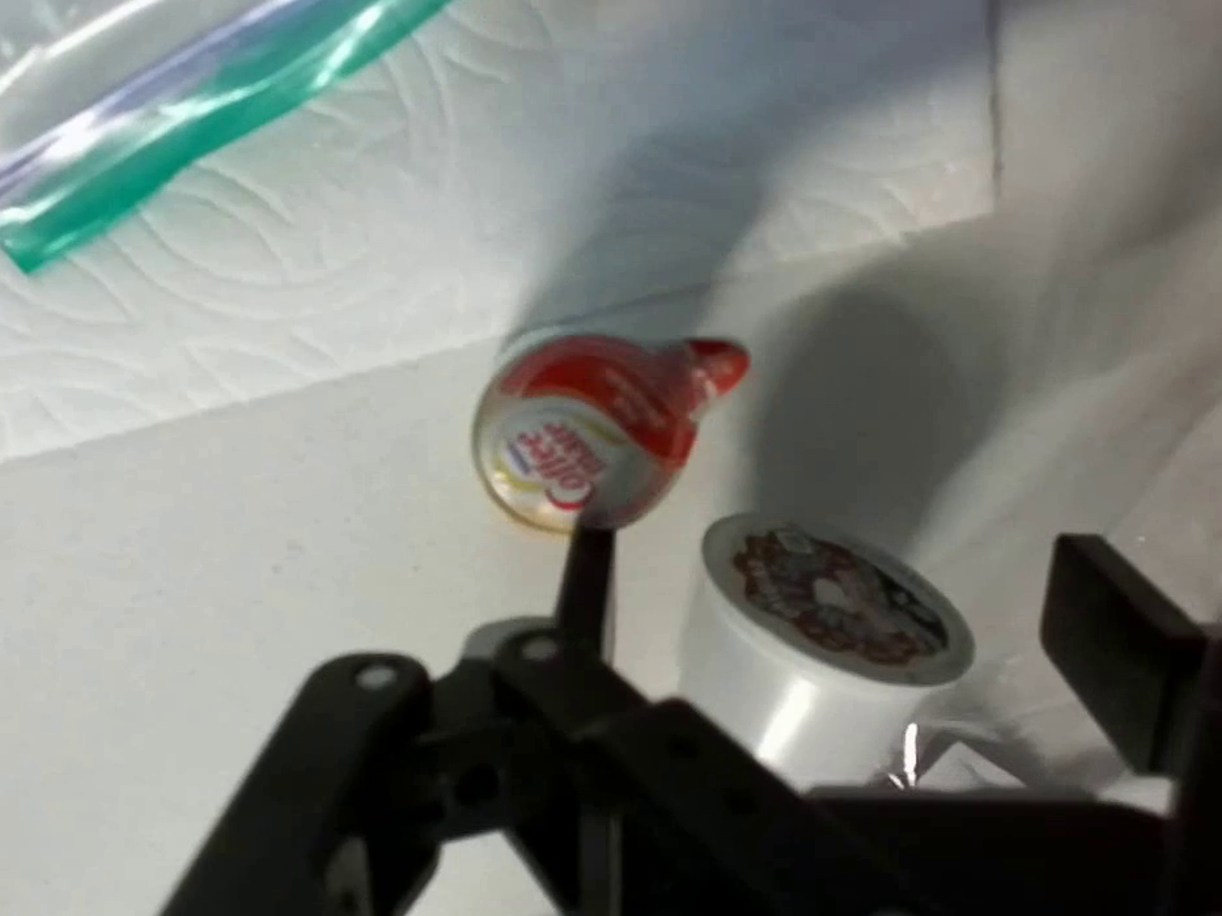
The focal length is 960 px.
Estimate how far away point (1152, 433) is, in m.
0.19
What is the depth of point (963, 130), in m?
0.17
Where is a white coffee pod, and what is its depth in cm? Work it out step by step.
Pixel: (803, 707)
Edge pixels: (701, 557), (908, 722)
Size in pixels = √((908 − 701)² + (722 − 557)²) = 265 px
Actual size ≈ 4.2 cm
Distance from the camera = focal length × actual size / size in pixels = 960 × 4.2 / 265 = 15.2 cm
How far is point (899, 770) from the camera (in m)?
0.20
